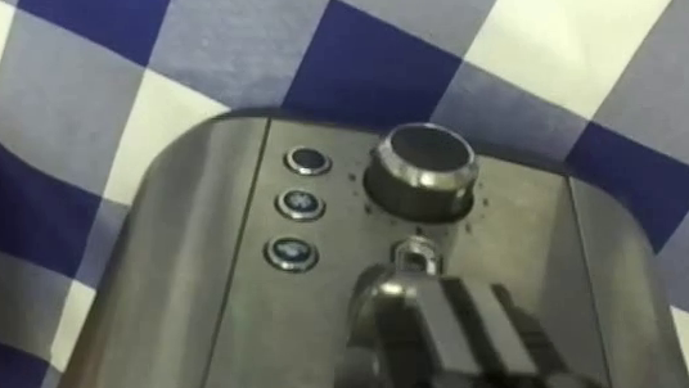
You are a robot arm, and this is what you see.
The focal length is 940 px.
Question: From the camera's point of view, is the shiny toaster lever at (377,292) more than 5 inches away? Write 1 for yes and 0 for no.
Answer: 1

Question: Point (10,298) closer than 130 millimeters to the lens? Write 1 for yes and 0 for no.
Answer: 0

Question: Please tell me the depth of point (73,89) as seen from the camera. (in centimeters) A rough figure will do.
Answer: around 27 centimeters

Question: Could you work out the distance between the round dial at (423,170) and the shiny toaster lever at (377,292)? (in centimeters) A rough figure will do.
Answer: around 4 centimeters

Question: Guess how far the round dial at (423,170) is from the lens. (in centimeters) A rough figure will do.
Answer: around 21 centimeters

